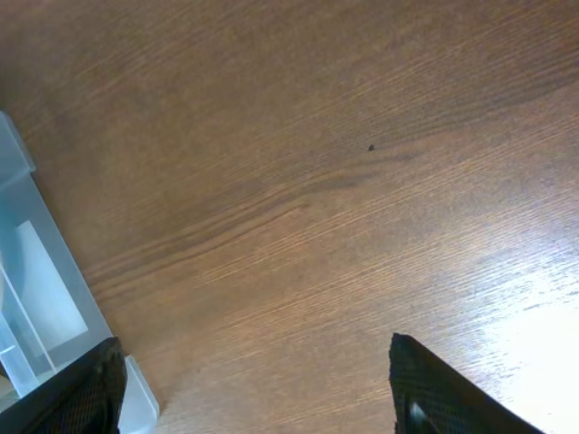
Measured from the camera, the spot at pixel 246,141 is 13.4 inches away.
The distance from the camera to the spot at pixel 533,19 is 12.5 inches.
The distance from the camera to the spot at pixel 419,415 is 3.3 inches.
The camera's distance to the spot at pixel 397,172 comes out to 13.2 inches.
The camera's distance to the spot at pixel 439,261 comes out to 13.3 inches.
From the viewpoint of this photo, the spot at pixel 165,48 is 13.3 inches away.
